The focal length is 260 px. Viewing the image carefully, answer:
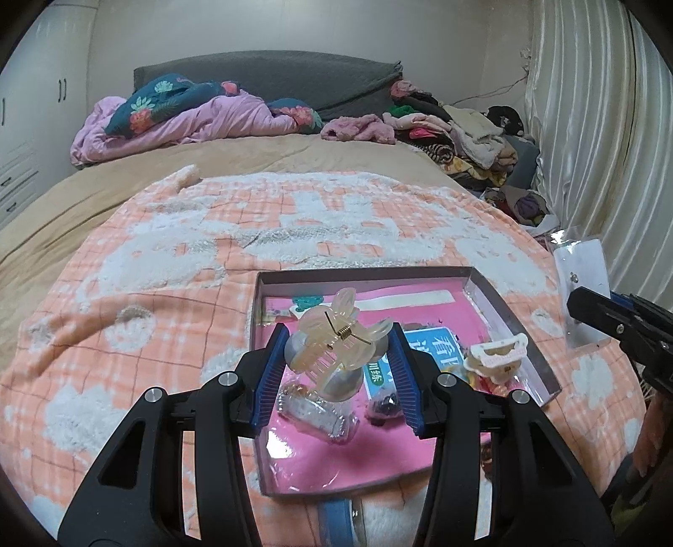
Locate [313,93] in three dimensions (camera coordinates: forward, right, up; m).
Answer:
(1.581, -0.162, 1.277)

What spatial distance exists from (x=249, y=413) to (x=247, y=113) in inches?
55.53

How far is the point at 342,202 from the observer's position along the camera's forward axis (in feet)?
1.836

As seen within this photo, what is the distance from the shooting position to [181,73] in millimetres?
1281

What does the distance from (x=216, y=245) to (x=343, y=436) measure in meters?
0.318

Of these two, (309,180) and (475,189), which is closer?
(309,180)

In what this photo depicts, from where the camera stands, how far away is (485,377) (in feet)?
0.701

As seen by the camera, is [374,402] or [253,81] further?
[253,81]

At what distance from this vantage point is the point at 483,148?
1.363 metres

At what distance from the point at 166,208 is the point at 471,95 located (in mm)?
2480

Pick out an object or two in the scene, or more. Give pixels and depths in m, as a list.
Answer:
- blanket (168, 294): 0.250 m
- tray (510, 314): 0.275 m

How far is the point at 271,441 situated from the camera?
16.9cm

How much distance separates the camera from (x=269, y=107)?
4.011 ft

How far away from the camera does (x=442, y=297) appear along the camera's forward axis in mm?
337

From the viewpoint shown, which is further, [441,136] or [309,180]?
[441,136]

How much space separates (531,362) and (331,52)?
2235mm

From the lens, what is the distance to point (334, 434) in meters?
0.174

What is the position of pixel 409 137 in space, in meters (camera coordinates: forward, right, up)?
(1.483, 0.478, 0.847)
